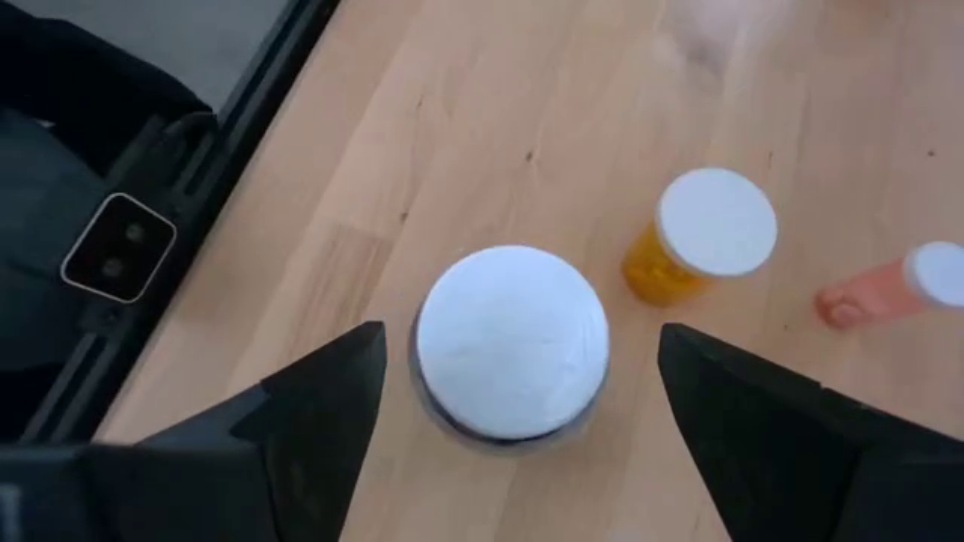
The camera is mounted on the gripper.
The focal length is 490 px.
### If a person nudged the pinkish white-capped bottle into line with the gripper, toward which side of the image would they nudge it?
Left

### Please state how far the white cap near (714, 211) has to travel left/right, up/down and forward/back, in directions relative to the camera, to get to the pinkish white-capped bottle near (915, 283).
Right 7.9cm; down 2.7cm; forward 0.3cm

